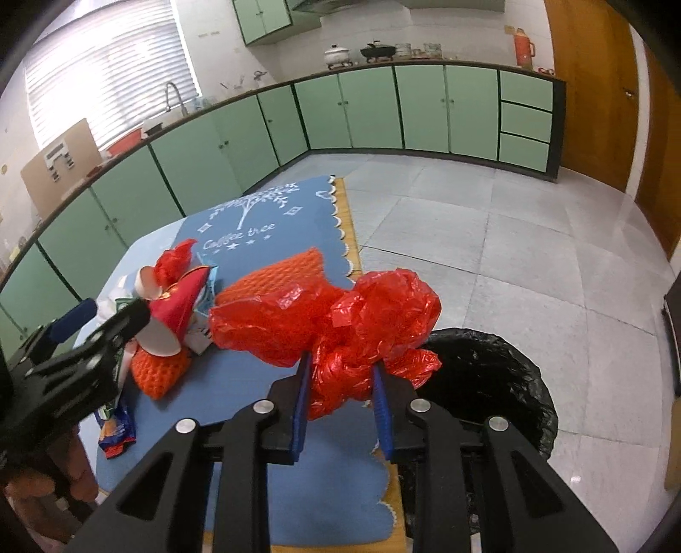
The camera is separated from the spot at column 173, row 173 by 124.6cm.
Comparing the spot at column 493, row 210 with the spot at column 287, row 314, the nearer to the camera is the spot at column 287, row 314.
From the lens, the spot at column 406, row 229 is about 115.2cm away.
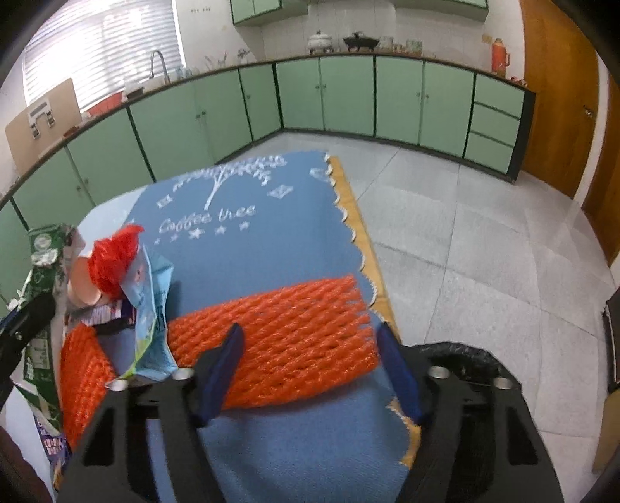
The camera is separated from the spot at column 294, row 366 by 10.3cm.
Comparing the spot at column 241, row 450 with the spot at column 389, row 112, the nearer to the camera is the spot at column 241, row 450.
From the lens, the spot at column 304, row 69 is about 150.3cm away.
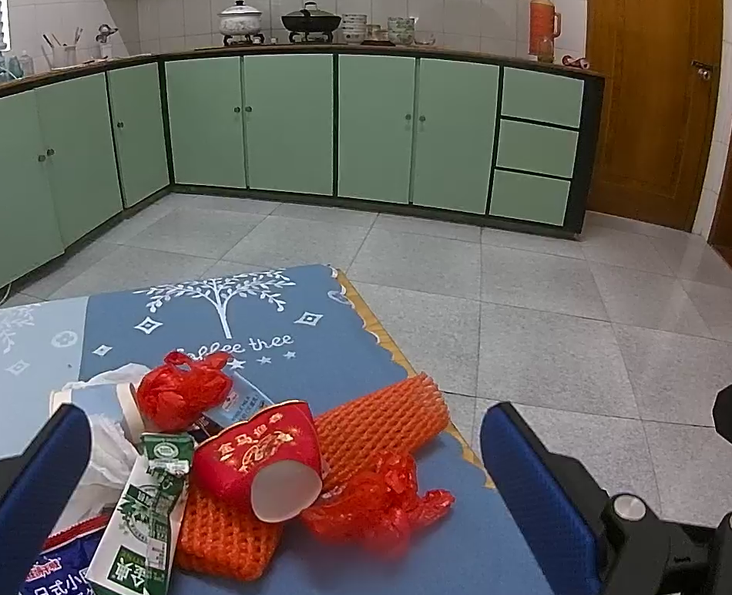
The camera is separated from the spot at column 355, row 202 by 224.9cm.
Comparing the spot at column 480, row 523 with the spot at column 452, row 583, the nearer to the camera is the spot at column 452, row 583.
From the lens, the spot at column 649, row 495 is about 89.3cm away.
